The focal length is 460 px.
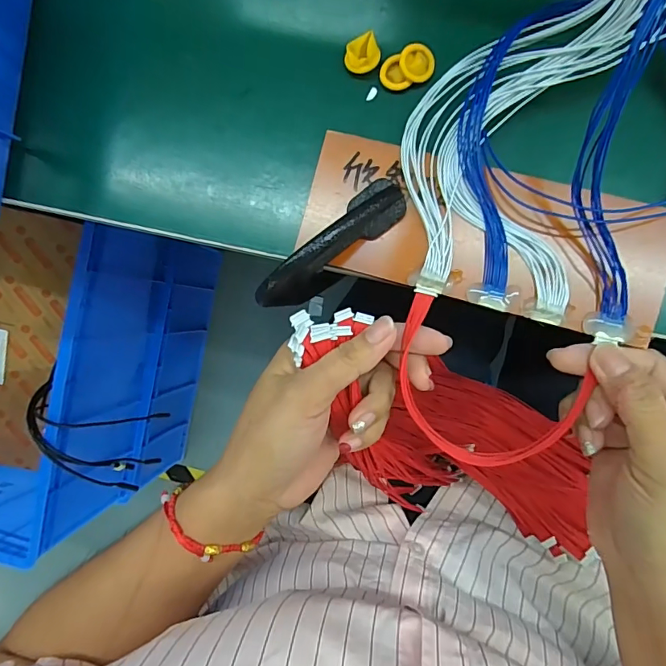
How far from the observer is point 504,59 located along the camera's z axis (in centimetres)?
24.1

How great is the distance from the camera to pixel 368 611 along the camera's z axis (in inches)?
9.48

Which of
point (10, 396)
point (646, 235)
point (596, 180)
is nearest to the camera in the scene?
point (596, 180)

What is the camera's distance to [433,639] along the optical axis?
223 mm

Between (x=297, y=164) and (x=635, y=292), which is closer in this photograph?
(x=635, y=292)

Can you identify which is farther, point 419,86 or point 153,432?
point 153,432

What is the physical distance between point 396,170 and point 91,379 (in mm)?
615

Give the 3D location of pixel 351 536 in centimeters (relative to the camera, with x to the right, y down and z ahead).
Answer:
(1.5, 16.1, 36.1)

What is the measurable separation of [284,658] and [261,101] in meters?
0.30

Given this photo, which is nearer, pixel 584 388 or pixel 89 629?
pixel 584 388

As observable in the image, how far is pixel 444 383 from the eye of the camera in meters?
0.39

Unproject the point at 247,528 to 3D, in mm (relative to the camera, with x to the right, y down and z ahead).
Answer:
(-53, 120, 279)

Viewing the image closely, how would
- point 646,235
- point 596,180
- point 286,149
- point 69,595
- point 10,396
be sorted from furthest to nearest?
point 10,396
point 69,595
point 286,149
point 646,235
point 596,180

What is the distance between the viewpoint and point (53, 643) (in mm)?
299

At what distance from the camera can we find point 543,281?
0.24 metres

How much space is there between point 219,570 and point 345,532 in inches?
4.29

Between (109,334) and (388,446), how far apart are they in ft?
1.88

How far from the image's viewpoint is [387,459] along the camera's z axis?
1.034 ft

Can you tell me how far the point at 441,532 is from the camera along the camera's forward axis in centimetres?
36.1

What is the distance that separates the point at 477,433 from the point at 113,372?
610 millimetres

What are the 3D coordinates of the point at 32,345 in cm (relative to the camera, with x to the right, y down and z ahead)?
(-52.6, 2.2, 79.7)

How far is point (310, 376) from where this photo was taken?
24.7 cm

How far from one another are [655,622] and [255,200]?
320 mm
